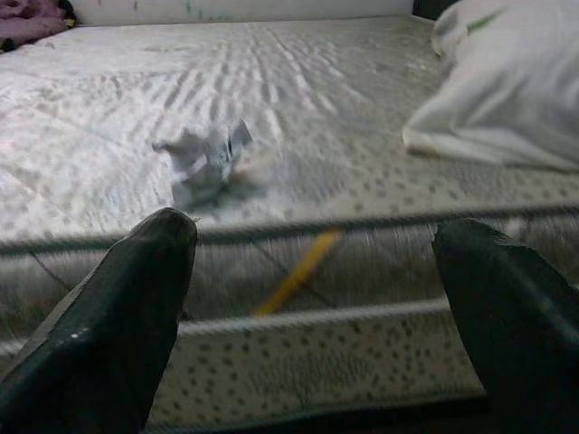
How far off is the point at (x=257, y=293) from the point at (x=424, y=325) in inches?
5.5 in
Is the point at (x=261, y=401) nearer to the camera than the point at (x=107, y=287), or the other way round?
the point at (x=107, y=287)
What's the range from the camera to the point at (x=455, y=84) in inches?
14.4 in
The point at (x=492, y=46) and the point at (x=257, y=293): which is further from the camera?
the point at (x=492, y=46)
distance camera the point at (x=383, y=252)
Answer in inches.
10.8 in
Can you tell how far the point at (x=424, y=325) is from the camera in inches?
11.7 in
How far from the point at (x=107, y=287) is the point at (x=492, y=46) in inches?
16.0 in
